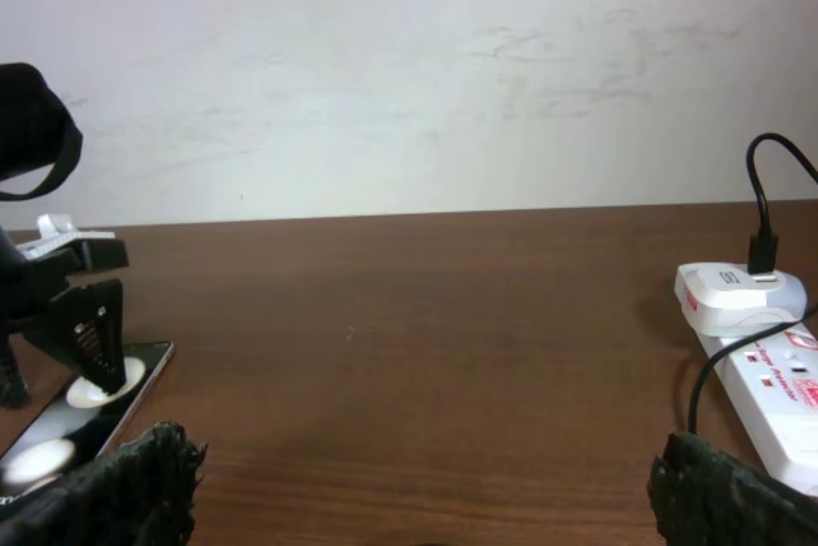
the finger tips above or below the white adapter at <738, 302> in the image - Below.
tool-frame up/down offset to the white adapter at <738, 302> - Down by 0.08m.
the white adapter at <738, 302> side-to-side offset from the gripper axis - Right by 0.20m.
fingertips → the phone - 0.36m.
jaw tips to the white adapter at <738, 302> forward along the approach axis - 0.21m.
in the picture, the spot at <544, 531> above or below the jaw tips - Below.
